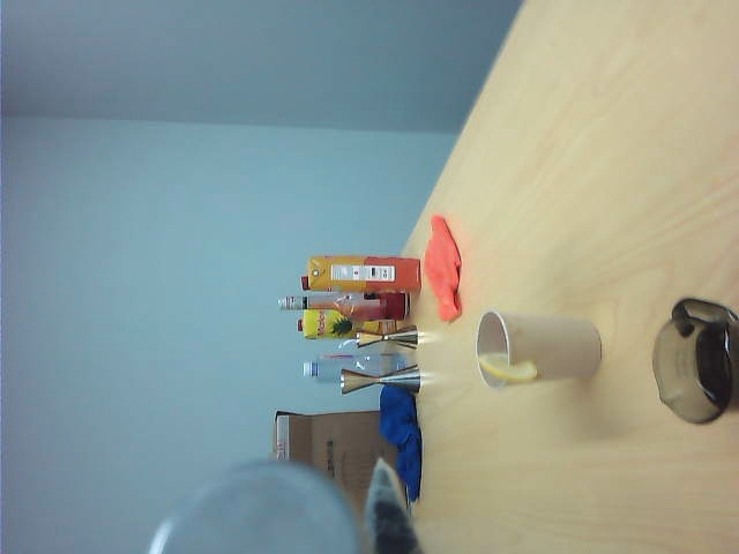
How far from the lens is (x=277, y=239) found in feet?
8.124

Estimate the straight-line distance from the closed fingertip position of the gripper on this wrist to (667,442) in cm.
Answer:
38.2

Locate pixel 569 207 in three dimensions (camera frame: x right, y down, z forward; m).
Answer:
(0.192, -0.068, 0.523)

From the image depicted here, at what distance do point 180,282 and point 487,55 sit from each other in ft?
5.423

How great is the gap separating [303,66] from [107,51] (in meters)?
0.778

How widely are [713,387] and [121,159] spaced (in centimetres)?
267.4

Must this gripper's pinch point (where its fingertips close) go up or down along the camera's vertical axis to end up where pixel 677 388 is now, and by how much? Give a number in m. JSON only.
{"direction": "down", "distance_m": 0.030}

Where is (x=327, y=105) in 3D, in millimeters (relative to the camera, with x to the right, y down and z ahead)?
(-231, -804, 2490)

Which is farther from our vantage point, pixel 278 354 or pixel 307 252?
pixel 307 252

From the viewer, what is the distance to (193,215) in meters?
2.459

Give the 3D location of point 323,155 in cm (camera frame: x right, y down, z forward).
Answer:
(-26.3, -60.4, 263.7)

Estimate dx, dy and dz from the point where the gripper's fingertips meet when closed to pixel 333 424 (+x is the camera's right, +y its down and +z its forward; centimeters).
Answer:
(-9.4, 31.9, 116.2)

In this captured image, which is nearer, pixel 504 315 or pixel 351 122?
pixel 504 315

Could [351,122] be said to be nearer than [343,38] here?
No

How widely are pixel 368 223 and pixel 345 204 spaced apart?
0.146m

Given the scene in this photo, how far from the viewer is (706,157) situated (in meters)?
0.355

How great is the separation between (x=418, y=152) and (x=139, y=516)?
2056 millimetres

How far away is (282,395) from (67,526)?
3.062ft

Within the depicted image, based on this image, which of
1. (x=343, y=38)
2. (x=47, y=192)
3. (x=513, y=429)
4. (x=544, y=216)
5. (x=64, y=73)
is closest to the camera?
(x=544, y=216)

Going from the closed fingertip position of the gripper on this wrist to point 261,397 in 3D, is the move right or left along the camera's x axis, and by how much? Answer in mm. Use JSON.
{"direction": "left", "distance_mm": 482}

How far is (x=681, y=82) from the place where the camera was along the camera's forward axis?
375 millimetres

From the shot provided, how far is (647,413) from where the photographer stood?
41.5 centimetres

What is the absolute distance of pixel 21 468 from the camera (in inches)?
81.04

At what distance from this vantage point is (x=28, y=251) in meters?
2.324

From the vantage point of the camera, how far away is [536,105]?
1.939 ft

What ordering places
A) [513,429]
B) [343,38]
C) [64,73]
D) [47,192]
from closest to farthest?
1. [513,429]
2. [343,38]
3. [64,73]
4. [47,192]

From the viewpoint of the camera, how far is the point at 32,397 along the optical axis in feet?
7.027
